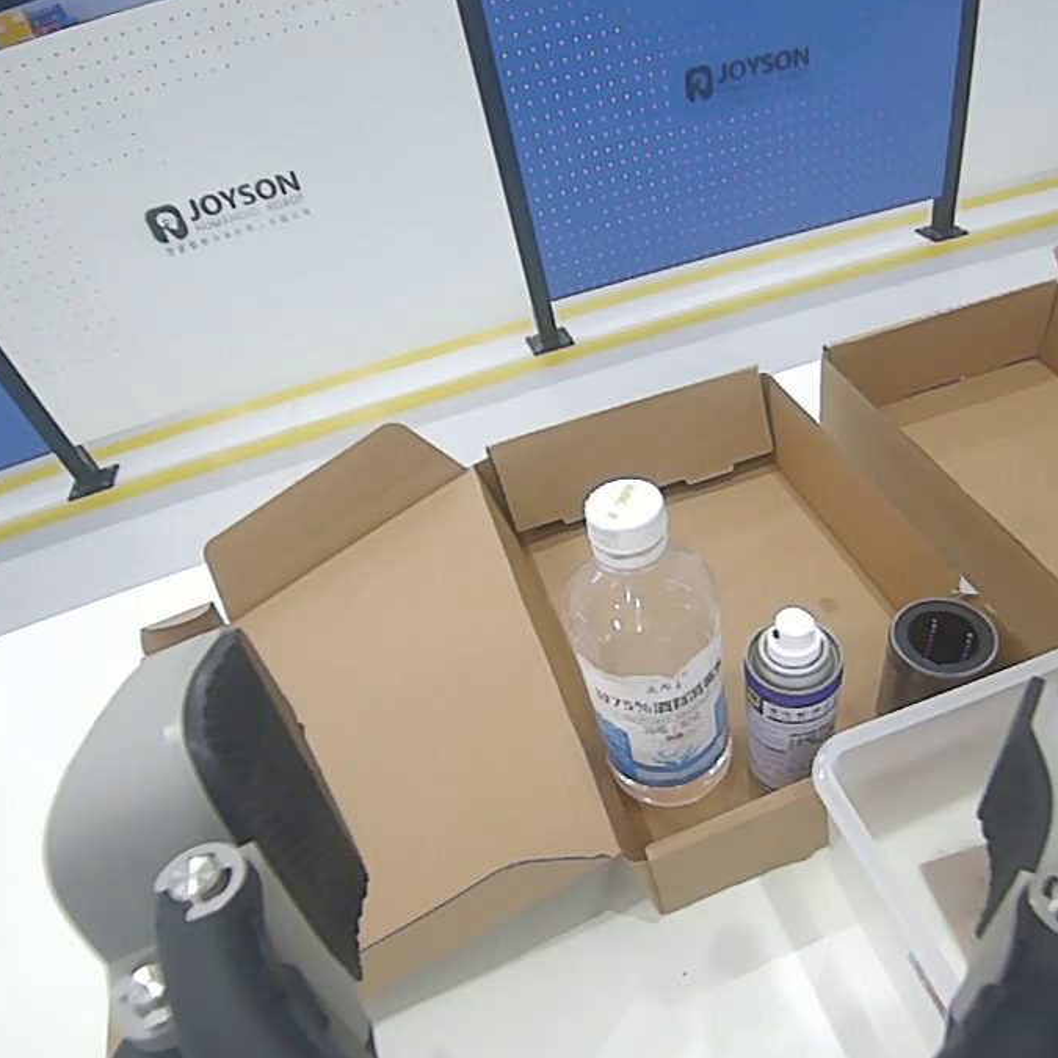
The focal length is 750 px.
> Compare the depth of the white cap at x=627, y=514 and the spray can at x=793, y=670. Which is farther?
A) the spray can
B) the white cap
A) the spray can
> I'd like to know the width of the white cap at x=627, y=514.
A) 4 millimetres
B) 15 millimetres
C) 29 millimetres
D) 8 millimetres
C) 29 millimetres
